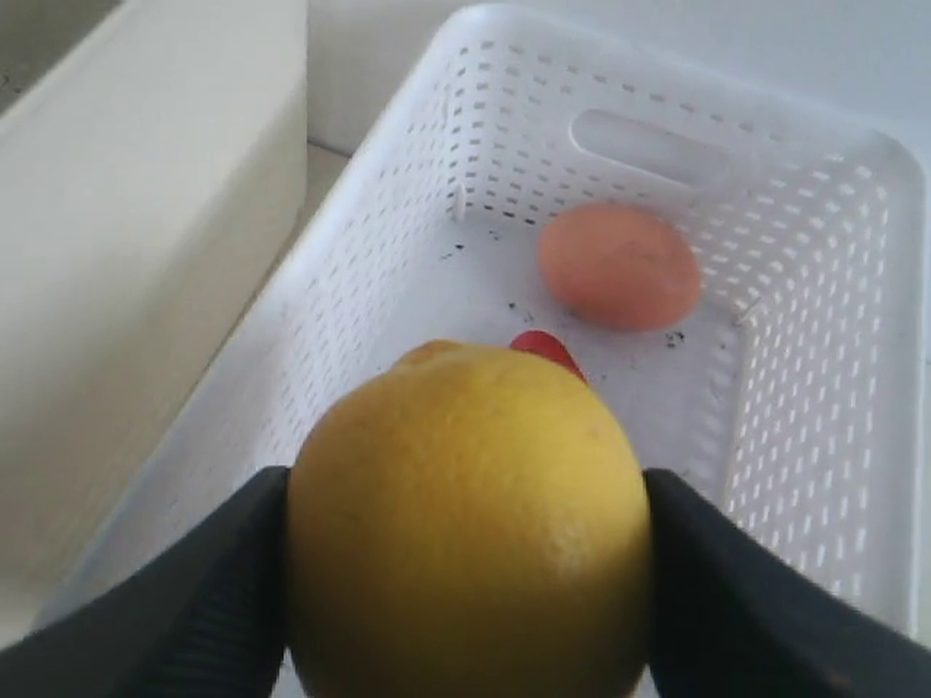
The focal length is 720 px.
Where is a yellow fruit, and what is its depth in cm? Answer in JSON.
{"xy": [470, 516], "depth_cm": 8.4}
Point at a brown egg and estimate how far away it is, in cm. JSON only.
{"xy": [618, 265], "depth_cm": 24.1}
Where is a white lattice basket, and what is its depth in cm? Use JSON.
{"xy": [777, 399], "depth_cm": 22.6}
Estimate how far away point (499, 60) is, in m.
0.229
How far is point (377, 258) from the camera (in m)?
0.218
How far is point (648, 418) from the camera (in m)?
0.247
